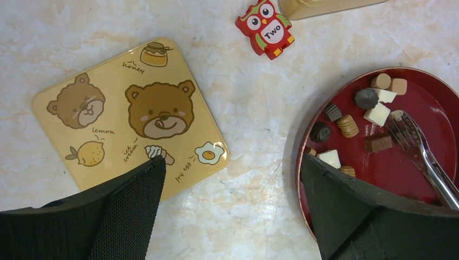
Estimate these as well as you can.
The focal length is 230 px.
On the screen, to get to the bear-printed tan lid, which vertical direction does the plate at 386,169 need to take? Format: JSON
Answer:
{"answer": "up"}
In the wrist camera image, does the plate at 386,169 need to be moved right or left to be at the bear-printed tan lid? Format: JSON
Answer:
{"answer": "left"}
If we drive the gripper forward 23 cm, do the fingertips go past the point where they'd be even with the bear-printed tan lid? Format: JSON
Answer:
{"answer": true}
